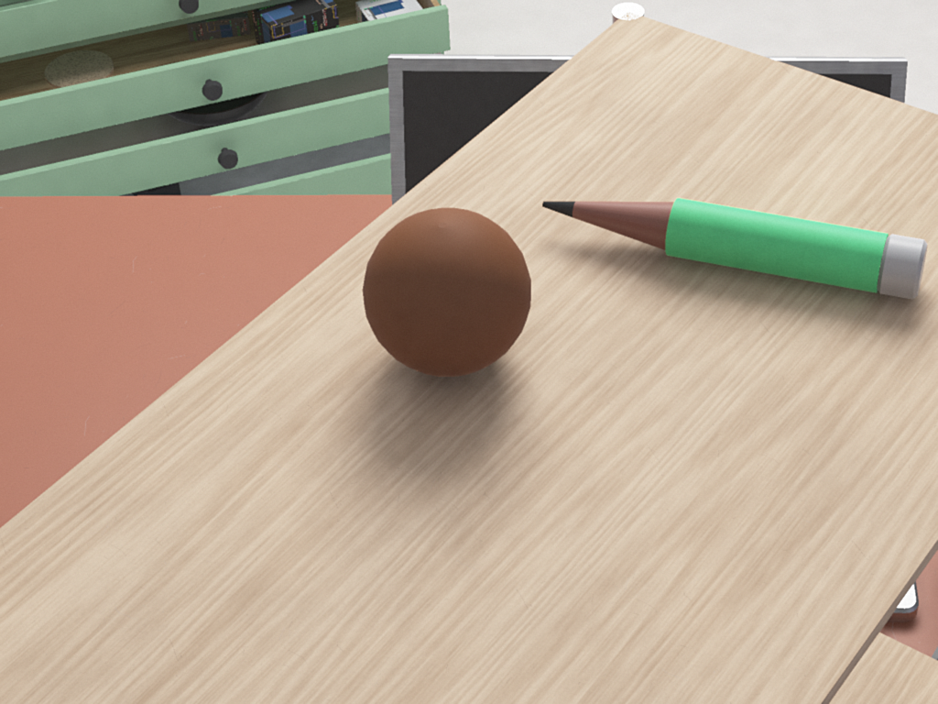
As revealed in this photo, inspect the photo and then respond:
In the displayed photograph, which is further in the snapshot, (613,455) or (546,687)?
(613,455)

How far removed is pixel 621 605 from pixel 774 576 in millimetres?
36

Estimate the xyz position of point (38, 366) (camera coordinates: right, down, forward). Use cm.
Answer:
(-28.9, 1.0, 119.4)

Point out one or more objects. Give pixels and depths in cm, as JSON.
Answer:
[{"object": "marker", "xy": [764, 242], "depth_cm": 47.4}]

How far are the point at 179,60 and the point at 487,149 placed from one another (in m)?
2.025

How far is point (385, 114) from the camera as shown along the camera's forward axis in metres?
2.459

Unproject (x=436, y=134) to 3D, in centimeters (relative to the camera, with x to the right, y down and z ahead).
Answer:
(-2.0, -13.7, 111.9)

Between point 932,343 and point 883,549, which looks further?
point 932,343

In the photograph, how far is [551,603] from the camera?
1.317 ft

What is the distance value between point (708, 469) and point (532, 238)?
0.330ft

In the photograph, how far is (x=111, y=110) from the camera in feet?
7.745

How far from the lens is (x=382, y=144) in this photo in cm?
260.5

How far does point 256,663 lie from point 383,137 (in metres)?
2.259

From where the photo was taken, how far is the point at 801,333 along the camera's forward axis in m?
0.466

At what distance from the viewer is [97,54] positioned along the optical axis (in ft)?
8.199

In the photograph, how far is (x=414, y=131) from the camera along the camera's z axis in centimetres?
112.0

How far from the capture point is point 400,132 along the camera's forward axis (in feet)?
3.678

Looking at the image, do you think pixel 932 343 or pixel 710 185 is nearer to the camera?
pixel 932 343
